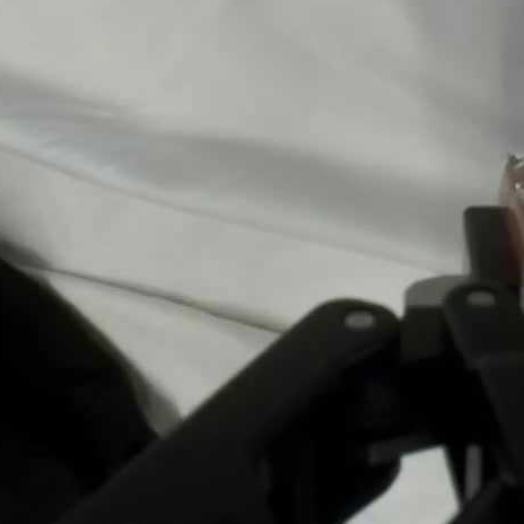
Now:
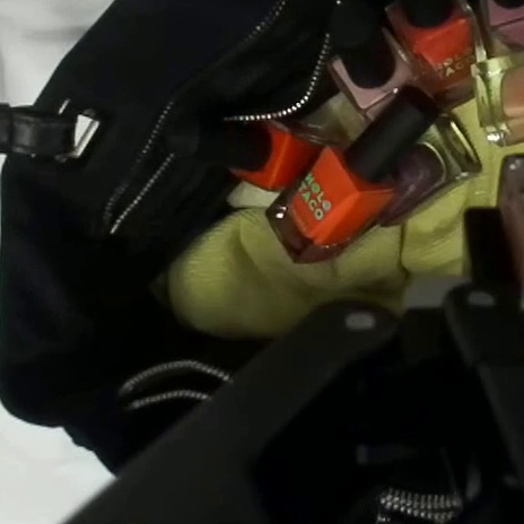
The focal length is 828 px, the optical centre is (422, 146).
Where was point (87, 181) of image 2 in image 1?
out of view
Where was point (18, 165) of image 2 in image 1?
out of view
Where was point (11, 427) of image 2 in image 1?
out of view
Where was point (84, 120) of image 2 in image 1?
out of view
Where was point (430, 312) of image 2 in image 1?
on the gripper
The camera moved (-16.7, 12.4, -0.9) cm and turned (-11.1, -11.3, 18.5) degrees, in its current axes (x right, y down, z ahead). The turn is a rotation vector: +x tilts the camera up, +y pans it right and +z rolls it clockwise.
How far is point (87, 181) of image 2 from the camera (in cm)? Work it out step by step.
Match in image 1: out of view, so can't triangulate
Estimated depth: about 28.8 cm
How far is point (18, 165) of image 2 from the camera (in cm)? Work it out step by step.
Match in image 1: out of view, so can't triangulate
Estimated depth: about 27.3 cm
